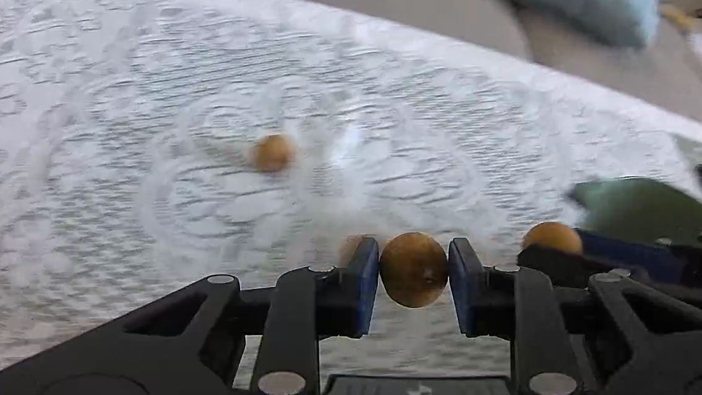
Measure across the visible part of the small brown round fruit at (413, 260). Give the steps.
Physical size ≈ 2.4 cm
Edge pixels: (413, 233), (413, 307)
Apparent size = 307 - 233 = 74 px
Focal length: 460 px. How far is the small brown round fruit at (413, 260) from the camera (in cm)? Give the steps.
Distance from the camera = focal length * physical size / apparent size = 460 * 2.4 / 74 = 14.9 cm
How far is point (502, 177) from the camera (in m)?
0.389
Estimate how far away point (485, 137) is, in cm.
42.8
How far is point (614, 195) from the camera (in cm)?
28.5
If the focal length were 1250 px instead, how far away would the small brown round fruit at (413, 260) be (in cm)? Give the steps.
Distance from the camera = focal length * physical size / apparent size = 1250 * 2.4 / 74 = 40.5 cm
